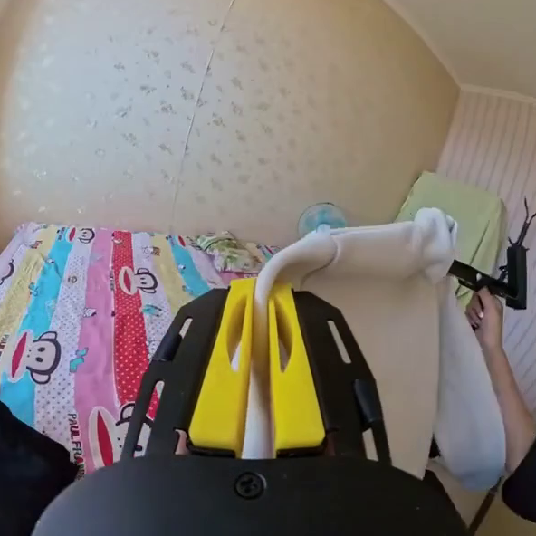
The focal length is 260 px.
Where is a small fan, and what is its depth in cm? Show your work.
Location: (320, 215)
Edges: (298, 222), (341, 212)
Span in pixels = sqrt((341 - 298)^2 + (222 - 212)^2) = 44 px
Physical span: about 29.7 cm
Distance from the camera = focal length * physical span / span in pixels = 260 * 29.7 / 44 = 175.5 cm
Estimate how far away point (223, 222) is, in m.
1.619
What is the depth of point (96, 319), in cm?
73.4
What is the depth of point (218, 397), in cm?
7.1
